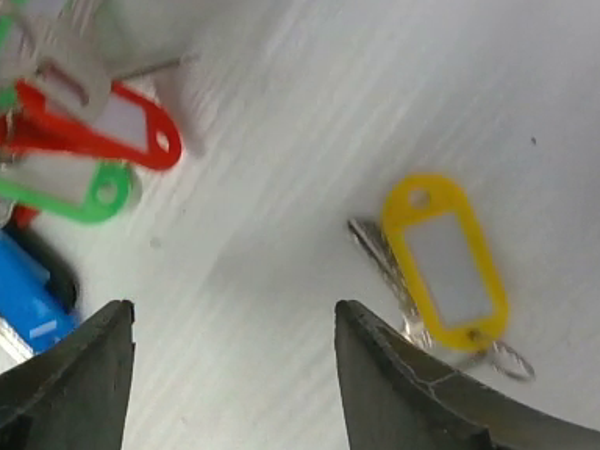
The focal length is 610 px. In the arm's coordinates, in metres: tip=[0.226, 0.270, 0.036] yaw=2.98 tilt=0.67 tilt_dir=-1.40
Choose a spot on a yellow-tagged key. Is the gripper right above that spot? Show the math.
Yellow-tagged key: at (432, 228)
Spot straight below the gripper: (259, 278)
Error right in the picture ≈ 0.047 m
Error up in the picture ≈ 0.018 m
Picture right, in the arm's axes = (cos(yaw), sin(yaw)) = (cos(2.98), sin(2.98)) = (-0.987, 0.161)
Picture up, in the arm's axes = (-sin(yaw), cos(yaw)) = (-0.161, -0.987)
Move = error right * picture right + error up * picture up = 0.047 * (-0.987, 0.161) + 0.018 * (-0.161, -0.987) = (-0.049, -0.010) m
New position = tip + move = (0.226, 0.270) + (-0.049, -0.010) = (0.177, 0.260) m
Distance to move = sqrt((-0.049)^2 + (-0.010)^2) = 0.050 m
Lined up (within 0.02 m)? 0.050 >= 0.02, so no
